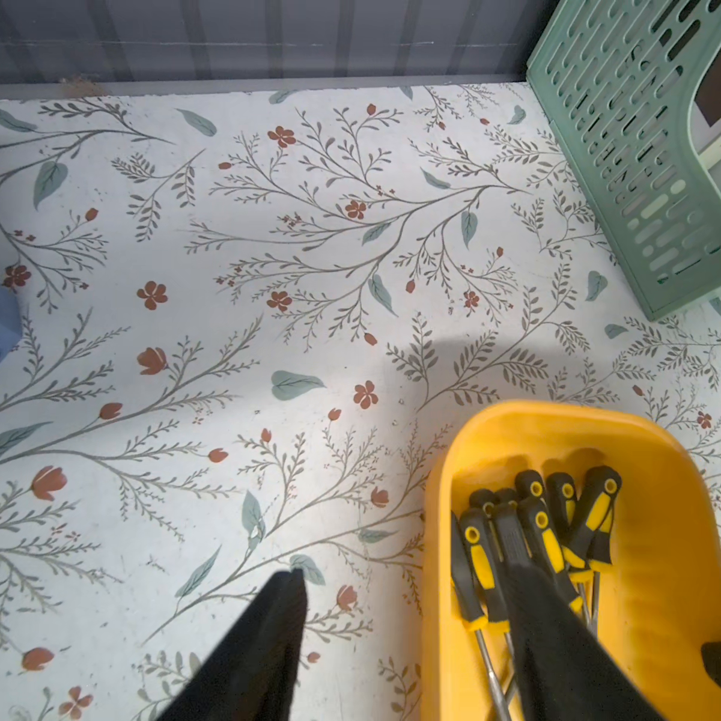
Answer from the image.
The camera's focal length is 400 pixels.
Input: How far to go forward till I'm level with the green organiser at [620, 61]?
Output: 297 mm
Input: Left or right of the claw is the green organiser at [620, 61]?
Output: right
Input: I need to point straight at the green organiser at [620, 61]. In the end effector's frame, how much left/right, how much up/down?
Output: 162 mm to the right, then 138 mm up
